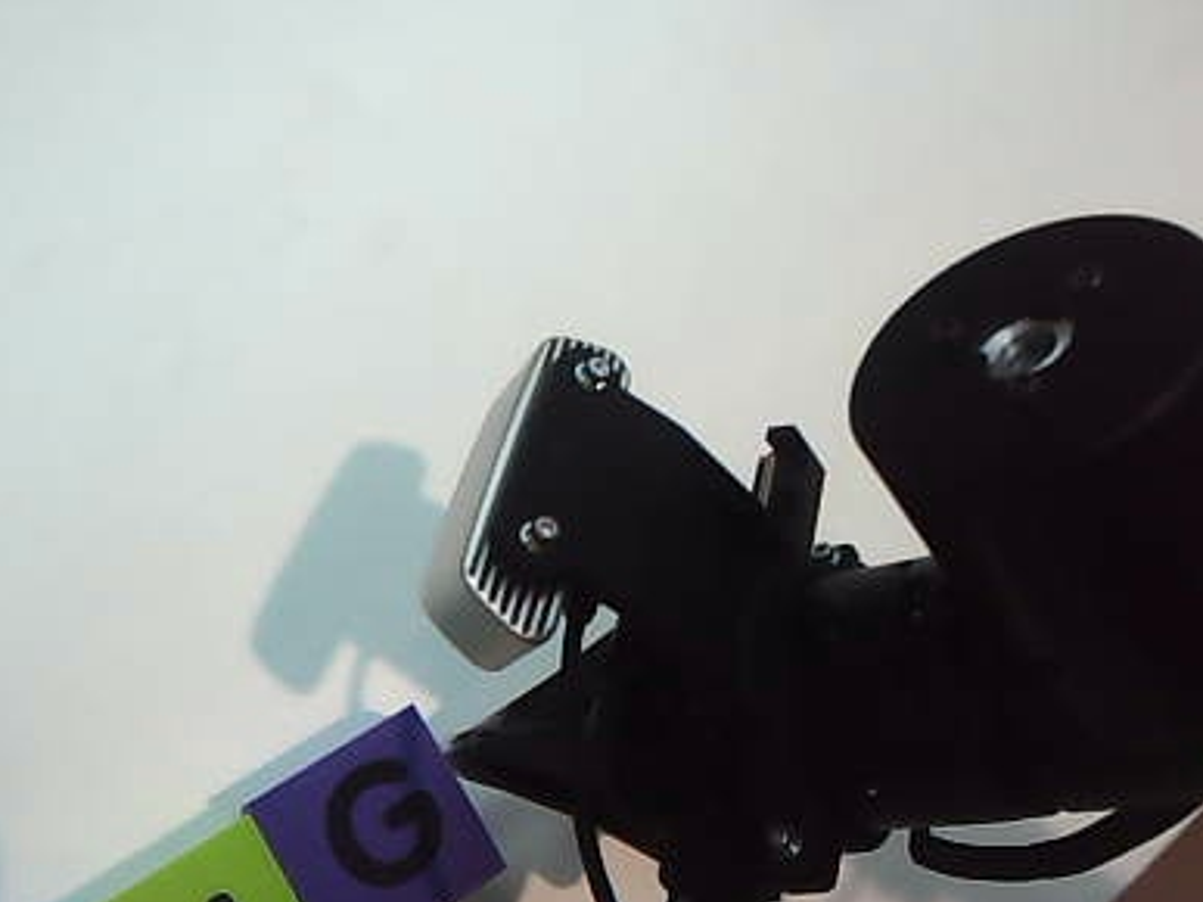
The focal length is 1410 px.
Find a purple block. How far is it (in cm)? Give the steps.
Location: (374, 832)
Opposite edges: (295, 887), (462, 790)
Span in the image = √((462 − 295)² + (887 − 790)²) = 193 px
Actual span ≈ 4.9 cm
Depth = focal length × actual span ÷ span in the image = 1410 × 4.9 ÷ 193 = 35.8 cm
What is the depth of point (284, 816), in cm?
36.2
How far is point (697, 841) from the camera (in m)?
0.296
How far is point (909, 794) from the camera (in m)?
0.287
